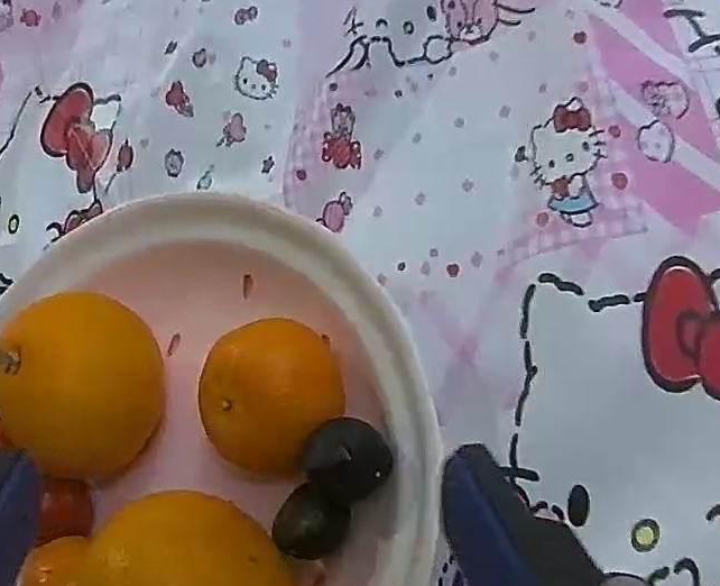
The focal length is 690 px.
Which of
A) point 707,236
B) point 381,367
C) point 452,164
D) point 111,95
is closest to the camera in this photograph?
point 707,236

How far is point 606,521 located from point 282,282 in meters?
0.120

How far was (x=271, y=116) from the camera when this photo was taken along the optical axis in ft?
0.803

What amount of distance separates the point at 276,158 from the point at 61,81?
14.3 centimetres

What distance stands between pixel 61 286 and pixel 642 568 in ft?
0.704

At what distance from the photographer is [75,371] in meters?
0.195

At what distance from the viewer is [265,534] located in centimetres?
18.0

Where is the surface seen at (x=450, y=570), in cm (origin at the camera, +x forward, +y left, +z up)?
(17.0, -2.5, -7.2)

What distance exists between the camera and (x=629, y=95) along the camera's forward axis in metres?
0.187

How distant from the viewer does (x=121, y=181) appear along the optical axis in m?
0.260

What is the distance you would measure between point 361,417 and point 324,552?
0.128ft

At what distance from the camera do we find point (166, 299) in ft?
0.778

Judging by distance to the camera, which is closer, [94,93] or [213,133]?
[213,133]

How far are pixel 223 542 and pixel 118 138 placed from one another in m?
0.181

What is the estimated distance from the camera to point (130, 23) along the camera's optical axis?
300mm

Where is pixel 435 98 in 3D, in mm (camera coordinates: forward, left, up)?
(221, -26, 63)

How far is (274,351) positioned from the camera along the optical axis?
0.188 meters

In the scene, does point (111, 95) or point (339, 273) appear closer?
point (339, 273)

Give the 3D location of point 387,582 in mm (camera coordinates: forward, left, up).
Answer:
(167, -9, -74)

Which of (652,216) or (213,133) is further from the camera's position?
(213,133)

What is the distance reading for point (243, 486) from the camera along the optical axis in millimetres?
208

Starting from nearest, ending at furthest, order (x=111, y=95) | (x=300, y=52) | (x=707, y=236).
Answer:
(x=707, y=236) < (x=300, y=52) < (x=111, y=95)

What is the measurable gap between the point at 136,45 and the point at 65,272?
0.389ft
